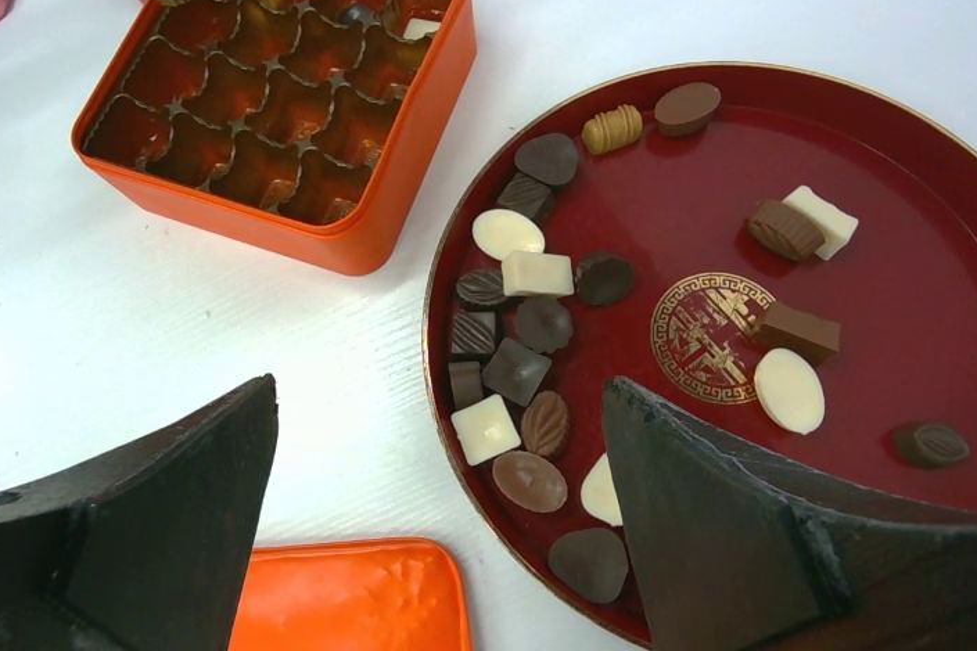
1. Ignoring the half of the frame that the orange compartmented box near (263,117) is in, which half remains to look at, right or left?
right
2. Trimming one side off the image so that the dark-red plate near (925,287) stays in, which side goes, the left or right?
left
